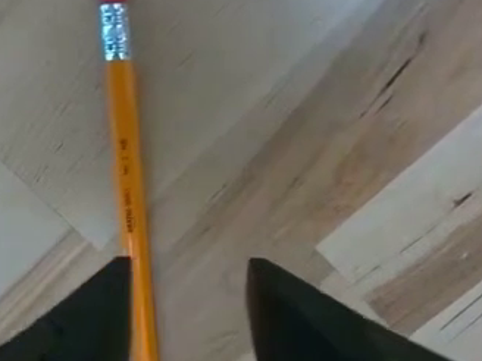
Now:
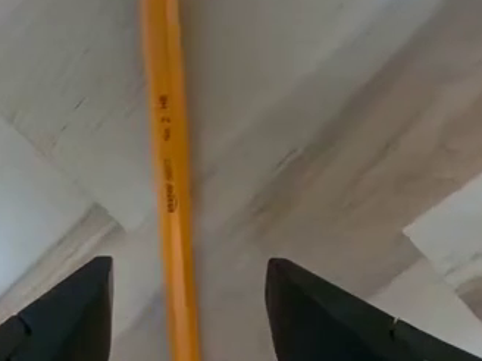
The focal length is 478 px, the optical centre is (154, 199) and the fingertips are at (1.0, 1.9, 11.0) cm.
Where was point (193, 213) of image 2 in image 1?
[148, 234]
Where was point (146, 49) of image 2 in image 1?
[109, 105]
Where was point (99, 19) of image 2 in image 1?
[74, 85]
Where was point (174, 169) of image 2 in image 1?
[132, 196]
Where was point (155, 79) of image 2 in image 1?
[117, 127]
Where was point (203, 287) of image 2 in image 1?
[158, 299]
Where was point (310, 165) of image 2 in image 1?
[238, 196]
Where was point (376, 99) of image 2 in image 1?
[283, 145]
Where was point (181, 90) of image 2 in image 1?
[136, 136]
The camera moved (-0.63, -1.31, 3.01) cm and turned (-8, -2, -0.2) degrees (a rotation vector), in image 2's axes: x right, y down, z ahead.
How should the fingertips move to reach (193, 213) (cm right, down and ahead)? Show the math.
Same point in image 1: (148, 234)
Lens distortion: small
With the camera's turn undone = (148, 234) rotated by (8, 2, 0.2) degrees = (165, 167)
Parallax in y = 167 - 213 = -46 px
Pixels from centre = 167 - 199 = -32 px
Depth = (focal length × move down - pixels from centre × move ahead) / parallax = (478 × (-1.31) - (-32) × 3.01) / (-46) = (-626.18 - (-96.32)) / (-46) = -529.86 / (-46) = 11.5 cm
Right of the camera = (x - centre x) × depth / focal length = (193 - 154) × 11.5 / 478 = 0.9 cm
Down from the camera = (y - centre y) × depth / focal length = (213 - 199) × 11.5 / 478 = 0.3 cm
Offset = (right, down, depth) - fingertips = (0.9, 0.3, 11.5) - (1.0, 1.9, 11.0) = (-0.1, -1.6, 0.5) cm
If I closed now, would that point be between the fingertips? maybe
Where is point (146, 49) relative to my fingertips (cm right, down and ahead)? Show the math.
Same point in image 1: (109, 105)
Lens distortion: small
With the camera's turn undone = (109, 105) rotated by (8, 2, 0.2) degrees = (125, 33)
Parallax in x = 125 - 146 = -21 px
Pixels from centre = 125 - 154 = -29 px
Depth = (focal length × move right - pixels from centre × move ahead) / parallax = (478 × (-0.63) - (-29) × 3.01) / (-21) = (-301.14 - (-87.29)) / (-21) = -213.85 / (-21) = 10.2 cm
Right of the camera = (x - centre x) × depth / focal length = (146 - 154) × 10.2 / 478 = -0.2 cm
Down from the camera = (y - centre y) × depth / focal length = (49 - 199) × 10.2 / 478 = -3.2 cm
Offset = (right, down, depth) - fingertips = (-0.2, -3.2, 10.2) - (1.0, 1.9, 11.0) = (-1.2, -5.1, -0.8) cm
If I closed now, would that point be between the fingertips? no
